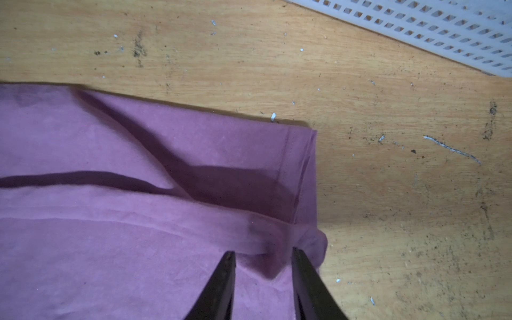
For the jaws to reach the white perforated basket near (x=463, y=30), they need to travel 0.173 m to the right, 0.111 m up and 0.120 m forward.
